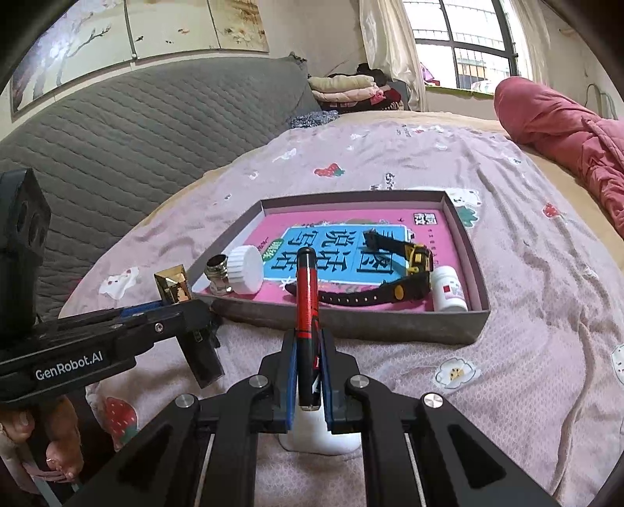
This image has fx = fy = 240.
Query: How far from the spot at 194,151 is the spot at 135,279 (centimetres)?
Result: 64
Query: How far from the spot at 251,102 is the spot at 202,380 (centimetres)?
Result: 126
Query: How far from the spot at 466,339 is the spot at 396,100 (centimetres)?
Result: 231
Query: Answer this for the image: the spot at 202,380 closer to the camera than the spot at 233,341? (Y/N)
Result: Y
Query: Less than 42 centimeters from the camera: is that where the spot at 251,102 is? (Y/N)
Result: N
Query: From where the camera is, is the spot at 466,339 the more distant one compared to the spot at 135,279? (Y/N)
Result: N
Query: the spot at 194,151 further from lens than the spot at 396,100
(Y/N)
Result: N
